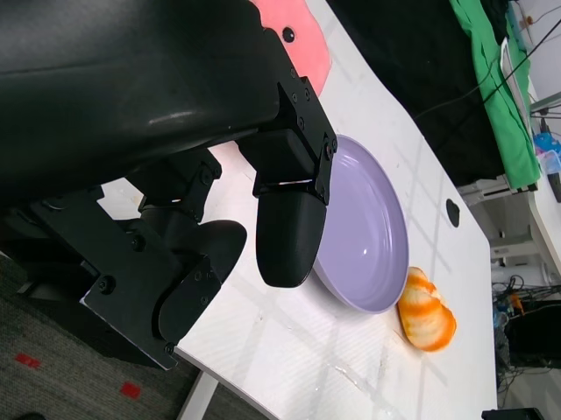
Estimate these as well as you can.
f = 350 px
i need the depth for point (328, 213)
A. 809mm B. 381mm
B.
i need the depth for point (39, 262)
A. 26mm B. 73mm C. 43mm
B.
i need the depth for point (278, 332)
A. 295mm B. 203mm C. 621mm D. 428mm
A.
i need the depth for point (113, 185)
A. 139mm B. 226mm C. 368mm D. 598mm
B.
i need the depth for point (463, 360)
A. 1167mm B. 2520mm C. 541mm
C.
